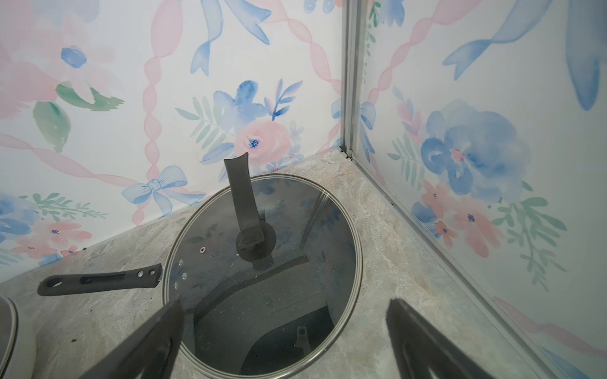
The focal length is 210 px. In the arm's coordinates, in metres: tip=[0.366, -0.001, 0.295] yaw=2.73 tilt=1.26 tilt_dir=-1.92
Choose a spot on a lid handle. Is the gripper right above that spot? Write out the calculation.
Lid handle: at (260, 232)
Where the gripper would land: below the picture
Offset right in the picture ~ -0.076 m
Offset up in the picture ~ 0.152 m
Picture right, in the arm's axes = (cos(yaw), sin(yaw)) = (cos(2.73), sin(2.73)) = (-0.916, 0.400)
Picture up, in the arm's axes = (-sin(yaw), cos(yaw)) = (-0.400, -0.916)
Move = offset right * picture right + offset up * picture up = -0.076 * (-0.916, 0.400) + 0.152 * (-0.400, -0.916) = (0.009, -0.170) m
Goal = tip + move = (0.366, -0.001) + (0.009, -0.170) = (0.375, -0.171) m
Distance to move = sqrt(0.009**2 + (-0.170)**2) = 0.170 m
Lined up (within 0.02 m)? 0.170 >= 0.02, so no
